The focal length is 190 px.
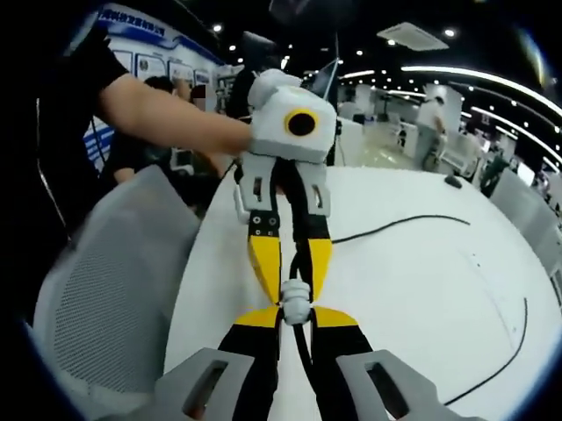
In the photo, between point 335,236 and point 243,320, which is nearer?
point 243,320

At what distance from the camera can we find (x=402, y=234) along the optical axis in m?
0.35

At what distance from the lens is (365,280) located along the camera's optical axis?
0.26 m

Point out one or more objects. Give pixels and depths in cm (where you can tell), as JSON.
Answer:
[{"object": "cable", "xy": [304, 352]}, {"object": "gland", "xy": [296, 302], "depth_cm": 11.0}]

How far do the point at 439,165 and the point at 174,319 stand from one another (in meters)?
4.08

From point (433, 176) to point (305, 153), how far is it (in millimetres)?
837

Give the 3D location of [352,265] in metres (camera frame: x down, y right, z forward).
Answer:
(0.080, 0.108, 0.289)

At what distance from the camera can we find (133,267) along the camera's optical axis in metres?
0.18

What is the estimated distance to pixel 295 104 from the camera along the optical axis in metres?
0.13

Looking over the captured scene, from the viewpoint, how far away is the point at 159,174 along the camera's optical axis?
0.29m

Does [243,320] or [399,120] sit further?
[399,120]

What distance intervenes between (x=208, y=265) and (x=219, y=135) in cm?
20.7

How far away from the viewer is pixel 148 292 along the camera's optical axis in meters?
0.19

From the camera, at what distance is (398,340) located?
0.577 feet

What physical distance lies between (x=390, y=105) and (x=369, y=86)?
0.86 meters

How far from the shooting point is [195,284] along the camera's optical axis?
25.0 cm

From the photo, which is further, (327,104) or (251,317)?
(327,104)

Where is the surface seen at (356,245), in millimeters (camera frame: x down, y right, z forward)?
(52, 127, 328)
